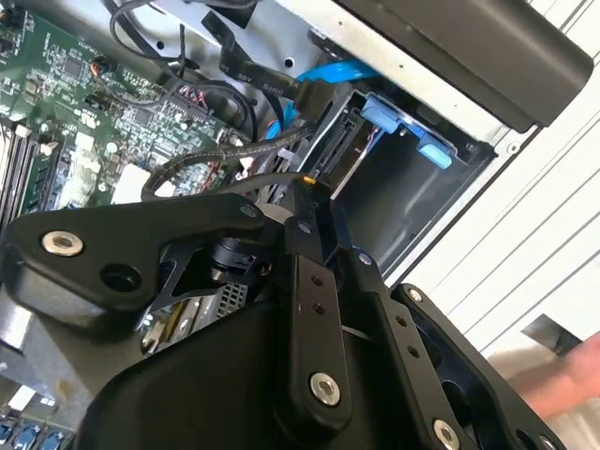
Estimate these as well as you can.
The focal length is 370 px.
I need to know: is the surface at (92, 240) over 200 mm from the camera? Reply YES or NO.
NO
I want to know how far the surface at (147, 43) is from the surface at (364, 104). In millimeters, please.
200 mm
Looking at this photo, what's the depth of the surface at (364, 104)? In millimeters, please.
169 mm
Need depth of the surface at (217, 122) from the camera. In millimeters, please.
302 mm
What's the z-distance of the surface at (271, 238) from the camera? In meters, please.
0.116 m
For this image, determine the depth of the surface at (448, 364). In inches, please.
4.0 in
